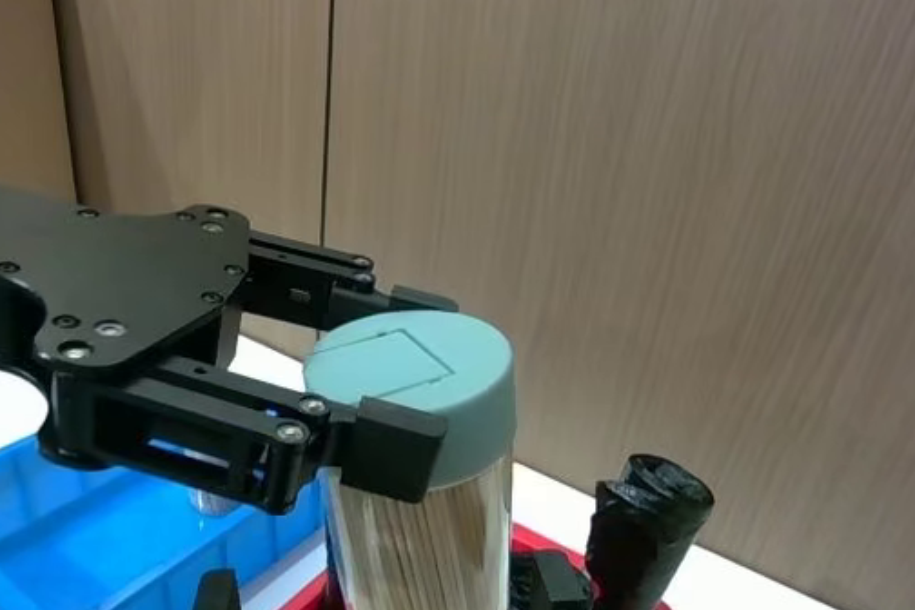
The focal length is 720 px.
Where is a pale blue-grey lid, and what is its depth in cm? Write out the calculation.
Pixel: (442, 364)
Edges: (353, 322), (511, 444)
Apparent size = √((511 - 353)² + (444 - 322)²) = 200 px
Real size ≈ 4.9 cm
Depth = focal length × real size / apparent size = 720 × 4.9 / 200 = 17.6 cm
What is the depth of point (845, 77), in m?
0.41
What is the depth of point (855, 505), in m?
0.49
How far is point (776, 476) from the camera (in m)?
0.52
